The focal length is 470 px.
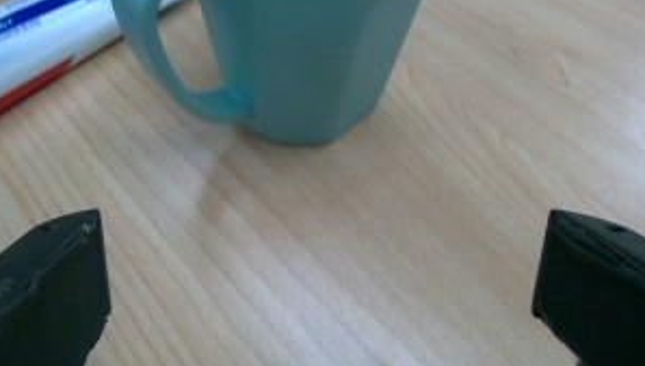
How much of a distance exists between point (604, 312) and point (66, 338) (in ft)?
0.278

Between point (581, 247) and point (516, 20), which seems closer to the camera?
point (581, 247)

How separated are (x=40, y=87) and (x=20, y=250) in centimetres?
17.7

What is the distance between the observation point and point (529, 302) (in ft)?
0.571

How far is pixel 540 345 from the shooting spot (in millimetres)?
166

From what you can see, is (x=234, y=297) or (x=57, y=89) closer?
(x=234, y=297)

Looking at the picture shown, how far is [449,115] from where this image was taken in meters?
0.220

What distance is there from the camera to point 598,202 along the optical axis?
20.0 cm

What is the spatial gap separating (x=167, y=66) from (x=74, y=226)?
7.9 cm

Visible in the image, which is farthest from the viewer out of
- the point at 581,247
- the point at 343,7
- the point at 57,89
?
the point at 57,89

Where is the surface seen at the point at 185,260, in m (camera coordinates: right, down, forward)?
(-0.052, 0.029, 0.172)

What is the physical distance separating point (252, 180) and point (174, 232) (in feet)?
0.125

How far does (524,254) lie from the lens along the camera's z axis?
184 mm

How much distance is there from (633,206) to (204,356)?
0.177 m

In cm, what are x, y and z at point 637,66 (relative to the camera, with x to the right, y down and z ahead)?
(15.3, -5.7, 24.6)

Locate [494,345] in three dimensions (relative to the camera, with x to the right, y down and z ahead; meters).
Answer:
(0.058, 0.056, 0.164)

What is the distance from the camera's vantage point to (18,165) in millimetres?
190

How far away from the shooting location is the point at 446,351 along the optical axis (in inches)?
6.37

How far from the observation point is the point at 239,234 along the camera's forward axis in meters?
0.180

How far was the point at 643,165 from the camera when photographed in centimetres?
21.2

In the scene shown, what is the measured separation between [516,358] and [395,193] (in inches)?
2.88

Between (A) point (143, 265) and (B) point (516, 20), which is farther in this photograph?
(B) point (516, 20)

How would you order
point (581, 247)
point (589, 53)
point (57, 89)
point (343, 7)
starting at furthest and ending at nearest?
point (589, 53), point (57, 89), point (343, 7), point (581, 247)
